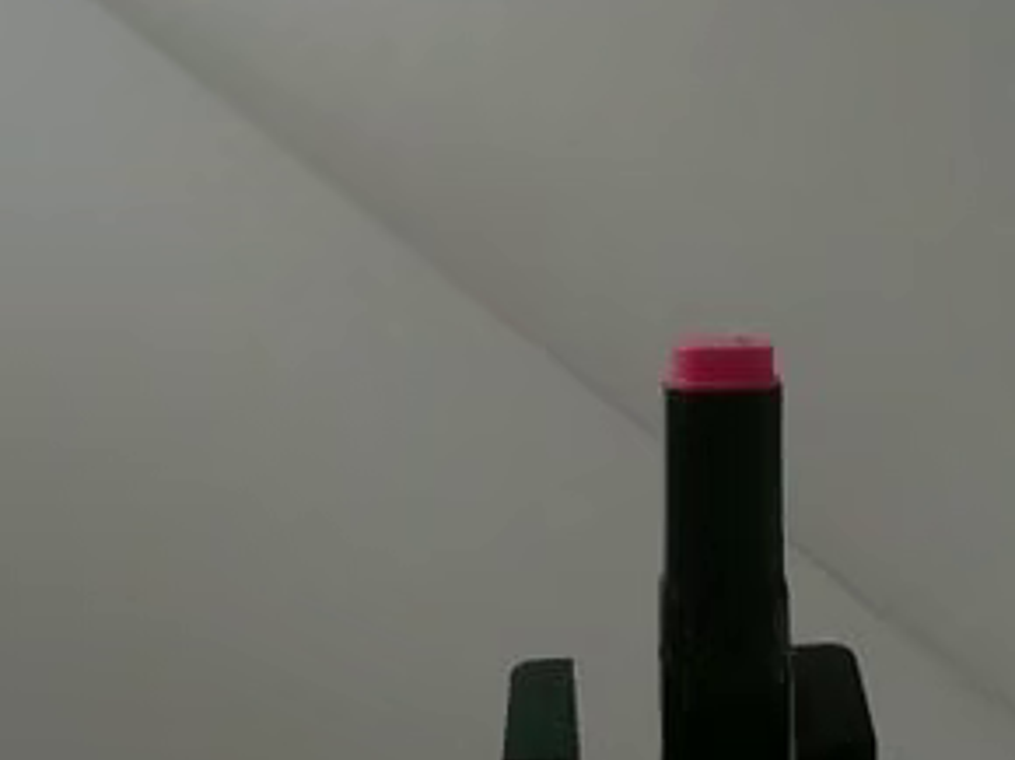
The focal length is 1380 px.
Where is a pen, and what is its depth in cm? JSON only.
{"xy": [726, 642], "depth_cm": 15.4}
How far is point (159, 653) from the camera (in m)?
0.825
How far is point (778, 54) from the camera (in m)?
0.423
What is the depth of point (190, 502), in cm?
85.2
